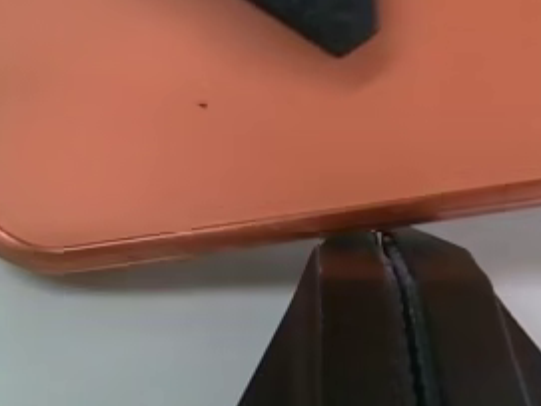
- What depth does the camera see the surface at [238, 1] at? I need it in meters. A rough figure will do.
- In this image, the depth of the surface at [238, 1] is roughly 0.09 m.
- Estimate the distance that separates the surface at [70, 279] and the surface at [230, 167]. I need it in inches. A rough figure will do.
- A string stretched from the surface at [70, 279] to the surface at [230, 167] would measure 1 in.
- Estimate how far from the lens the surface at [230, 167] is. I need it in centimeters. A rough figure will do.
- The surface at [230, 167] is at a depth of 9 cm.
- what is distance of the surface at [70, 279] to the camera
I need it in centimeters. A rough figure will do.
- The z-distance from the camera to the surface at [70, 279] is 10 cm.
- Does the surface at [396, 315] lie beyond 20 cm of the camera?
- no
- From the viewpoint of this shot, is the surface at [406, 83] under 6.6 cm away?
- no
